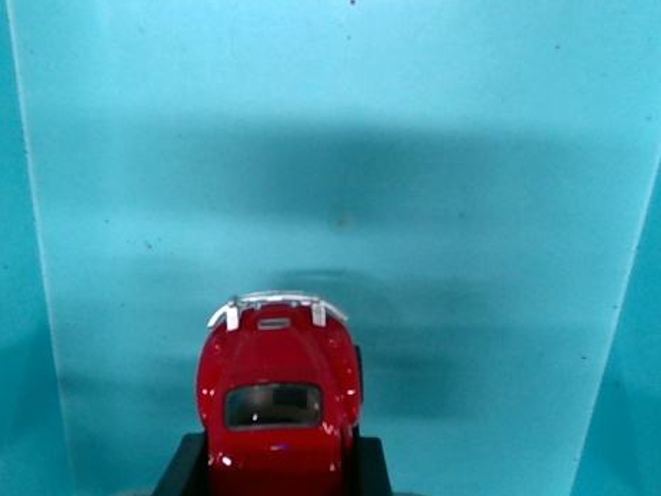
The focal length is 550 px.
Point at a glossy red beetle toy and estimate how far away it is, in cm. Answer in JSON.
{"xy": [279, 372], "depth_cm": 14.8}
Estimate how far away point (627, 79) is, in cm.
18.1
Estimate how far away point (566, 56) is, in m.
0.179
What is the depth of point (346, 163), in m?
0.191
